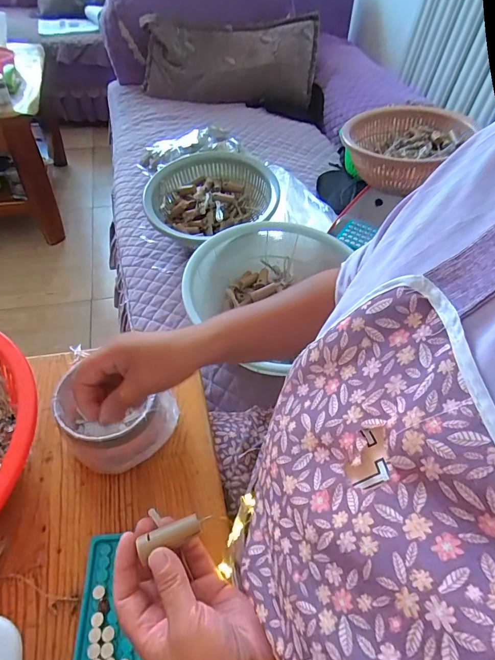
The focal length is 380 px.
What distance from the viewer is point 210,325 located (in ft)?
1.250

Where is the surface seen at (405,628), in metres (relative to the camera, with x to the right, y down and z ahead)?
(0.070, 0.133, 0.172)

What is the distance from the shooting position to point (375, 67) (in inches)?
52.47

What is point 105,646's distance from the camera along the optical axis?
0.351m

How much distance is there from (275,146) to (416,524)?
47.58 inches

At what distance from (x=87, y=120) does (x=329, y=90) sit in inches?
62.19

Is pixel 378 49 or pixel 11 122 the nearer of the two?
pixel 11 122

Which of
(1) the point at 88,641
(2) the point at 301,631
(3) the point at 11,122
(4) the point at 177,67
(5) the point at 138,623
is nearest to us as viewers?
(2) the point at 301,631

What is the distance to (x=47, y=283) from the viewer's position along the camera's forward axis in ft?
4.554

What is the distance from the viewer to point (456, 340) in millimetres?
198

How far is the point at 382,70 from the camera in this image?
131.6 centimetres

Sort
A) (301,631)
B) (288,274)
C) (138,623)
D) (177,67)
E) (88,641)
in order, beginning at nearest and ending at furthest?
1. (301,631)
2. (138,623)
3. (88,641)
4. (288,274)
5. (177,67)

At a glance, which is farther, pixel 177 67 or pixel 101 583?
pixel 177 67

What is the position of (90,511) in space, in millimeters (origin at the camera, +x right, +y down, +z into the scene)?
(-181, 208, 436)

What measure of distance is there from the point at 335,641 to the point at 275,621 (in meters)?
0.066

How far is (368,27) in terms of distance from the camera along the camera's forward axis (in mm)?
1383

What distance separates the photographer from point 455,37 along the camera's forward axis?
3.709 ft

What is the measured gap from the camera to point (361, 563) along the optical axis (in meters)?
0.191

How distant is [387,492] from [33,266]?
154.4cm

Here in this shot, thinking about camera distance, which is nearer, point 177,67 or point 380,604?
point 380,604

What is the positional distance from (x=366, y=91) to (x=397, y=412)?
1428 mm

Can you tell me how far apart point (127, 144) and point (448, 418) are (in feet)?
4.278

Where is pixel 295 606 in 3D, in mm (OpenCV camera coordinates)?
(27, 155, 216)
